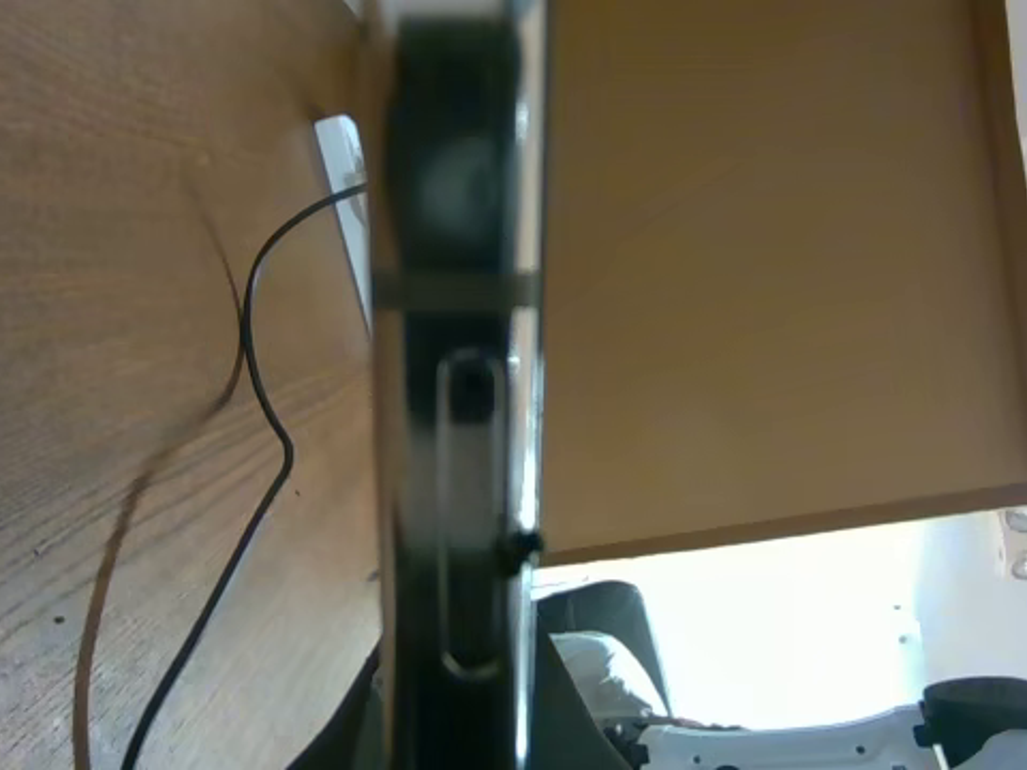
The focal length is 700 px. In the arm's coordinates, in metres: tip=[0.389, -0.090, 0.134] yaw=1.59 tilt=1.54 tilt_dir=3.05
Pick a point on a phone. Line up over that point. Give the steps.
Phone: at (458, 50)
Where the gripper would land: left of the picture
Error right in the picture ≈ -0.070 m (measured in the arm's xy plane; from this camera angle, the point appears right of the landing spot)
Error up in the picture ≈ -0.005 m
Picture right, in the arm's axes = (cos(yaw), sin(yaw)) = (cos(1.59), sin(1.59)) = (-0.019, 1.000)
Picture up, in the arm's axes = (-sin(yaw), cos(yaw)) = (-1.000, -0.019)
Move = error right × picture right + error up × picture up = -0.070 × (-0.019, 1.000) + (-0.005) × (-1.000, -0.019) = (0.006, -0.070) m
Target = tip + move = (0.389, -0.090) + (0.006, -0.070) = (0.395, -0.160) m
Distance to move = √(0.006² + (-0.070)²) = 0.070 m
Already lined up (within 0.02 m)? 0.070 ≥ 0.02, so no
